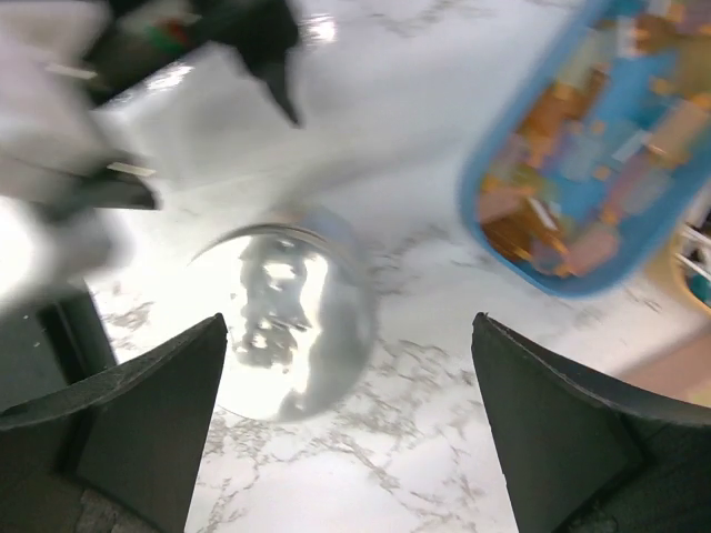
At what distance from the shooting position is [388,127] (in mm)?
252

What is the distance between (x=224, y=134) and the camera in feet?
0.83

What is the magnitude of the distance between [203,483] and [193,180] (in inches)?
8.56

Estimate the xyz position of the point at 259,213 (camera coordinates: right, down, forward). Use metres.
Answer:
(-0.058, -0.033, 0.265)

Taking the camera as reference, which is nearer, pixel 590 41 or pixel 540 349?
pixel 540 349

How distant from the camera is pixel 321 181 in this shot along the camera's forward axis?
260 mm

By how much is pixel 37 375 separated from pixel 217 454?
134mm

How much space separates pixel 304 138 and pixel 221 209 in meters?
0.07

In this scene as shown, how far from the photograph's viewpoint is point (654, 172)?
238mm

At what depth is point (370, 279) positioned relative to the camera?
0.900 feet

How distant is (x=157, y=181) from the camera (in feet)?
0.86

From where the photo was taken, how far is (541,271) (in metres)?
0.25

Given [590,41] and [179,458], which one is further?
[590,41]

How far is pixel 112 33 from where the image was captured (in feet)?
0.34

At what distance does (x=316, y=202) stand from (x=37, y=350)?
21.4 centimetres

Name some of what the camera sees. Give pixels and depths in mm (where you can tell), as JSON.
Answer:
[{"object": "blue oval tray", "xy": [589, 167], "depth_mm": 246}, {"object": "shiny metal lid", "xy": [289, 322]}]

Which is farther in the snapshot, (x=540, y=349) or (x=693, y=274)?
(x=693, y=274)

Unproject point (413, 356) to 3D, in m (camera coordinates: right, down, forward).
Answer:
(0.040, 0.059, 0.287)
